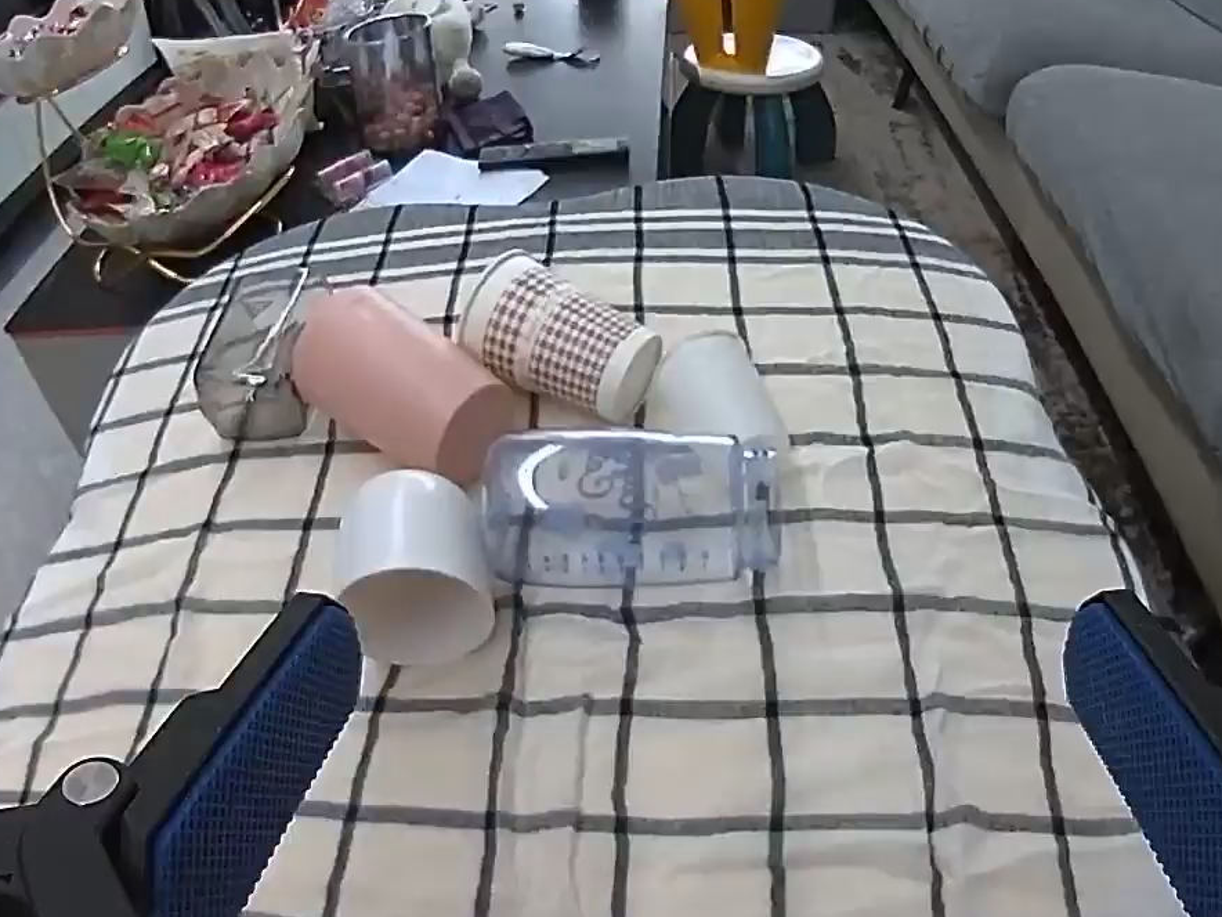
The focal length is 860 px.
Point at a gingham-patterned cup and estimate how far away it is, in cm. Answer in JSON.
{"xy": [549, 338], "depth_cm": 42.9}
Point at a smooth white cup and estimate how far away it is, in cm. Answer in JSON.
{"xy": [411, 576], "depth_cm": 31.2}
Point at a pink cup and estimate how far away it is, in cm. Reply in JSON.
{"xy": [372, 369], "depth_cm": 40.2}
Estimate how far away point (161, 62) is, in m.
2.04
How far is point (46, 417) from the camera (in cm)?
114.9
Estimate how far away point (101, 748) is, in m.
0.29
